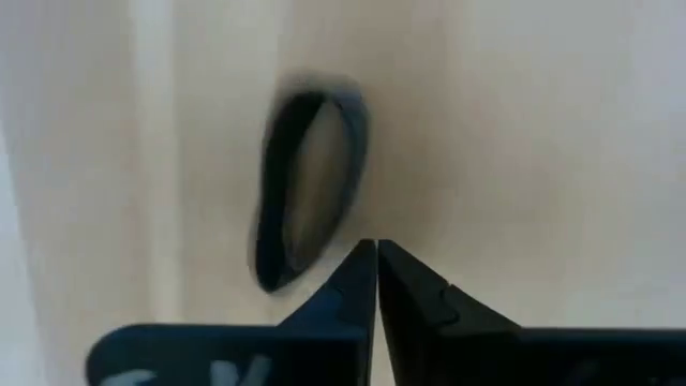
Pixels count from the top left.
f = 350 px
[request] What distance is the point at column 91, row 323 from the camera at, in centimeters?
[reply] 13.2 cm
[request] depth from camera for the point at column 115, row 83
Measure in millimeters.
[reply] 108 mm
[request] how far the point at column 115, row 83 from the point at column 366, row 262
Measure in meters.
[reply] 0.096 m
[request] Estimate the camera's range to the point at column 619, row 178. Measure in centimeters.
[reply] 9.7 cm
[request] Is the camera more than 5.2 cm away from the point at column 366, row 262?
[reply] yep
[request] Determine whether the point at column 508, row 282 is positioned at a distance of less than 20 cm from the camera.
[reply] yep
